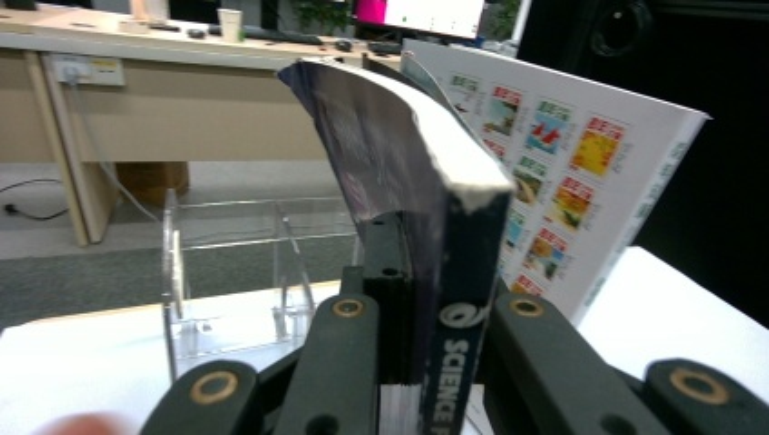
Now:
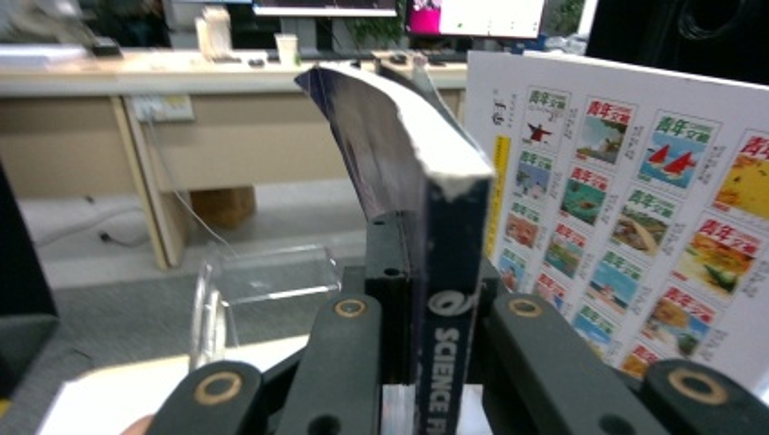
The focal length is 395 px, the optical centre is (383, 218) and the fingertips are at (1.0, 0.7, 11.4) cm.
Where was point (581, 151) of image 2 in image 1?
[487, 125]
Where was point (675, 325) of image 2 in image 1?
[544, 256]
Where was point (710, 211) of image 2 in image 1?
[567, 170]
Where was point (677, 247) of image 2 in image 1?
[547, 198]
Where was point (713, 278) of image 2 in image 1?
[567, 219]
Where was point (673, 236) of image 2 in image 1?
[545, 190]
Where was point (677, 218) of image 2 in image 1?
[548, 176]
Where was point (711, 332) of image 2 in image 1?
[564, 258]
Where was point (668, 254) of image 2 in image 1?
[542, 204]
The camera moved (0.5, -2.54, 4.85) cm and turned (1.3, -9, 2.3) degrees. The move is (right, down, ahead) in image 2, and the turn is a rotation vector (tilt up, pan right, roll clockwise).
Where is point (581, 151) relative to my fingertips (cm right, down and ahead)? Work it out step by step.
In image 1: (487, 125)
Lens distortion: small
Corrected for the turn = (487, 125) rotated by (-1.3, 9, -2.3) degrees = (552, 124)
Shift in x = 552 - 581 = -29 px
Pixels from centre = 552 - 383 = 169 px
Depth = (focal length * move right - pixels from centre * move ahead) / shift = (395 * 0.5 - 169 * 4.85) / (-29) = (197.5 - 819.65) / (-29) = -622.15 / (-29) = 21.5 cm
Right of the camera = (x - centre x) * depth / focal length = (581 - 383) * 21.5 / 395 = 10.8 cm
Down from the camera = (y - centre y) * depth / focal length = (151 - 218) * 21.5 / 395 = -3.6 cm
From the fingertips = (right, down, depth) - fingertips = (10.8, -3.6, 21.5) - (1.0, 0.7, 11.4) = (9.8, -4.3, 10.1) cm
Between the fingers? no
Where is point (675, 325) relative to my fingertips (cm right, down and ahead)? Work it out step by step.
In image 1: (544, 256)
Lens distortion: small
Corrected for the turn = (544, 256) rotated by (-1.3, 9, -2.3) degrees = (624, 260)
Shift in y = 260 - 325 = -65 px
Pixels from centre = 260 - 218 = 42 px
Depth = (focal length * move down - pixels from centre * move ahead) / shift = (395 * (-2.54) - 42 * 4.85) / (-65) = (-1003.3 - 203.7) / (-65) = -1207 / (-65) = 18.6 cm
Right of the camera ≈ 14.0 cm
Down from the camera ≈ 5.1 cm
From the fingertips = (right, down, depth) - fingertips = (14.0, 5.1, 18.6) - (1.0, 0.7, 11.4) = (13.0, 4.4, 7.2) cm
Between the fingers? no
